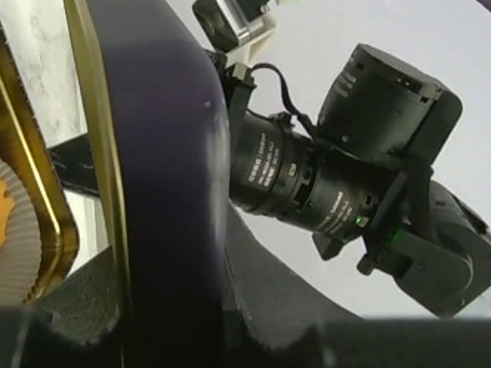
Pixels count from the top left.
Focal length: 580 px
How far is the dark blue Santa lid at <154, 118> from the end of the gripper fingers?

roughly 83 millimeters

